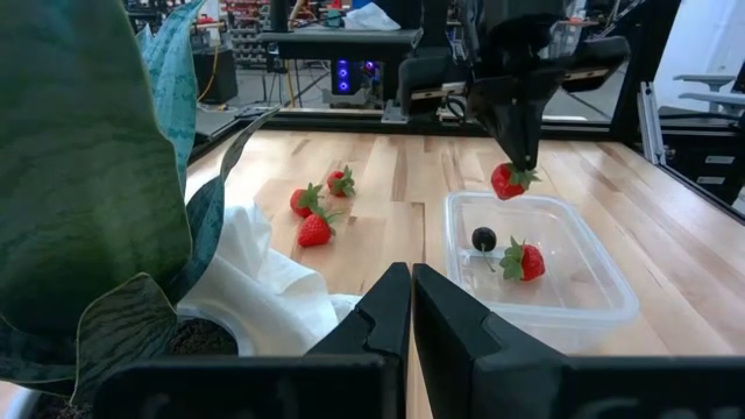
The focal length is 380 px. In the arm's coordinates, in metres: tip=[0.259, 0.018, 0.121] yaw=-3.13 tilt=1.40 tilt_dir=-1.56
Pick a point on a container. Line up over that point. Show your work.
Container: pixel (609, 299)
Spot straight below the gripper: below the picture
Gap right in the picture ~ 0.165 m
Gap up in the picture ~ 0.127 m
Picture right, in the arm's axes = (cos(yaw), sin(yaw)) = (cos(-3.13), sin(-3.13)) = (-1.000, -0.012)
Picture up, in the arm's axes = (-sin(yaw), cos(yaw)) = (0.012, -1.000)
Move = gap right * picture right + gap up * picture up = 0.165 * (-1.000, -0.012) + 0.127 * (0.012, -1.000) = (-0.163, -0.129) m
Target = tip + move = (0.259, 0.018) + (-0.163, -0.129) = (0.096, -0.111) m
Distance to move = sqrt((-0.163)**2 + (-0.129)**2) = 0.208 m
Lined up already (within 0.02 m)? 0.208 >= 0.02, so no
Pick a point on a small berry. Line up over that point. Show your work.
Small berry: pixel (483, 238)
Spot straight below the gripper: below the picture
Gap right in the picture ~ 0.101 m
Gap up in the picture ~ 0.241 m
Picture right, in the arm's axes = (cos(yaw), sin(yaw)) = (cos(-3.13), sin(-3.13)) = (-1.000, -0.012)
Picture up, in the arm's axes = (-sin(yaw), cos(yaw)) = (0.012, -1.000)
Move = gap right * picture right + gap up * picture up = 0.101 * (-1.000, -0.012) + 0.241 * (0.012, -1.000) = (-0.098, -0.242) m
Target = tip + move = (0.259, 0.018) + (-0.098, -0.242) = (0.161, -0.224) m
Distance to move = sqrt((-0.098)**2 + (-0.242)**2) = 0.261 m
Lined up already (within 0.02 m)? 0.261 >= 0.02, so no
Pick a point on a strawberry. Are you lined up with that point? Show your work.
Strawberry: pixel (523, 261)
Spot straight below the gripper: below the picture
Gap right in the picture ~ 0.126 m
Gap up in the picture ~ 0.197 m
Picture right, in the arm's axes = (cos(yaw), sin(yaw)) = (cos(-3.13), sin(-3.13)) = (-1.000, -0.012)
Picture up, in the arm's axes = (-sin(yaw), cos(yaw)) = (0.012, -1.000)
Move = gap right * picture right + gap up * picture up = 0.126 * (-1.000, -0.012) + 0.197 * (0.012, -1.000) = (-0.124, -0.199) m
Target = tip + move = (0.259, 0.018) + (-0.124, -0.199) = (0.135, -0.181) m
Distance to move = sqrt((-0.124)**2 + (-0.199)**2) = 0.234 m
Lined up (within 0.02 m)? 0.234 >= 0.02, so no
